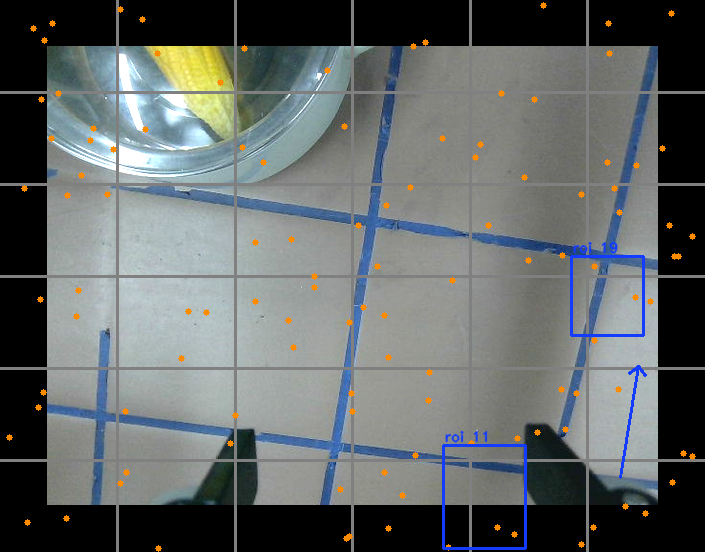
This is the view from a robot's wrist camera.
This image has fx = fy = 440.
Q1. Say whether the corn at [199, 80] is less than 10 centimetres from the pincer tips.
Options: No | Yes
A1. No

